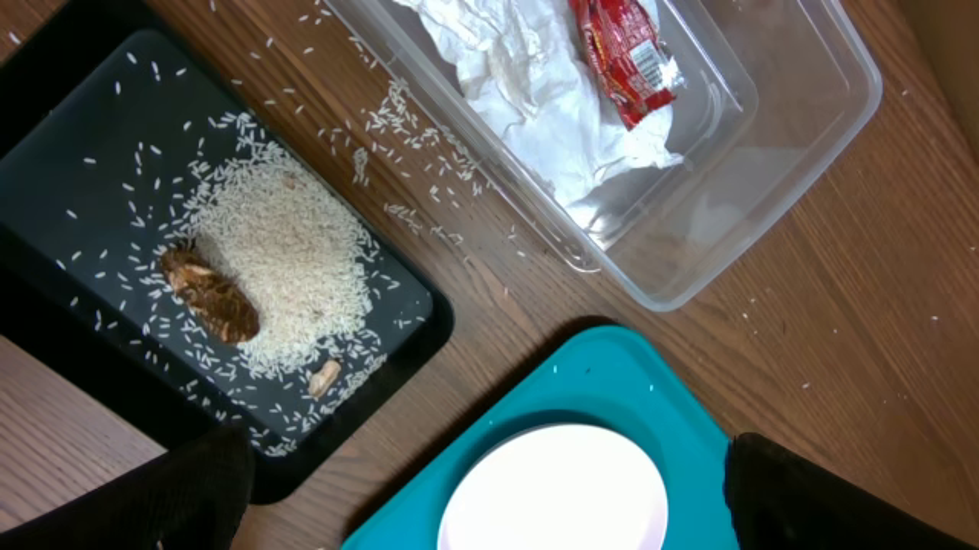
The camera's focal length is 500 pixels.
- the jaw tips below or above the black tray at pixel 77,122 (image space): below
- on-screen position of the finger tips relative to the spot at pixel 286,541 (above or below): above
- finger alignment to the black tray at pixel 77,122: 23.8 cm left, 2.8 cm up
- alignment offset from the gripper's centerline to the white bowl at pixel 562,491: 5.5 cm right, 25.3 cm down
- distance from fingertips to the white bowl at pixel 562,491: 33.2 cm
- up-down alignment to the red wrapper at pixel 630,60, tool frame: 5.8 cm up
